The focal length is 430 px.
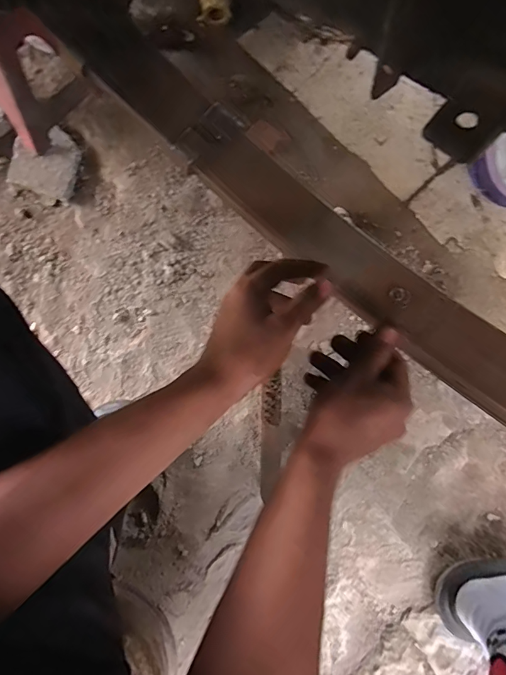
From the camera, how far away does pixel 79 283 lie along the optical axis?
0.70 meters

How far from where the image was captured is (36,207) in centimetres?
71.6

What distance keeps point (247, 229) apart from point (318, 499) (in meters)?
0.46

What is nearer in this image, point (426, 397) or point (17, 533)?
point (17, 533)

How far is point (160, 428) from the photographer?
1.038 feet

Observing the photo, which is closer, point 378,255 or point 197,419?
point 197,419

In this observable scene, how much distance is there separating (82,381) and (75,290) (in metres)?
0.15

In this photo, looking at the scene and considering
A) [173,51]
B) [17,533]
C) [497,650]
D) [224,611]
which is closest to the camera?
[17,533]

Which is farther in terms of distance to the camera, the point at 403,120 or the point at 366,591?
the point at 403,120

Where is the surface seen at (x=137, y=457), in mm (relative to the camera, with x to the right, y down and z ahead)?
(-82, 85, 312)

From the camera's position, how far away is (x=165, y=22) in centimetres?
71.3

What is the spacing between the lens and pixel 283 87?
2.341 ft

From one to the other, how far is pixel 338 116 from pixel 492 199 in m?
0.28

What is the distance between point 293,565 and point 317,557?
0.071ft

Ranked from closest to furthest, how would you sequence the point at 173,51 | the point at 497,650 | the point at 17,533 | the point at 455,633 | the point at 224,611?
the point at 17,533, the point at 224,611, the point at 497,650, the point at 455,633, the point at 173,51

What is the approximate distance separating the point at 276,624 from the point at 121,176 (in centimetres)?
64.5

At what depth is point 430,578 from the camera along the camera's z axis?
62.6 centimetres

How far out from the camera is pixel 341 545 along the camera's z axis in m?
0.65

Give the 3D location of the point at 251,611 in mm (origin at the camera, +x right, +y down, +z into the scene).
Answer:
(-1, 186, 305)

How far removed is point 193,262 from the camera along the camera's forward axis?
681mm

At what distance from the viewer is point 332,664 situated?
622 mm

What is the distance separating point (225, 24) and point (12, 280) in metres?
0.56

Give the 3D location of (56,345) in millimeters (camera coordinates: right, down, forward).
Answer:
(-308, 12, 679)
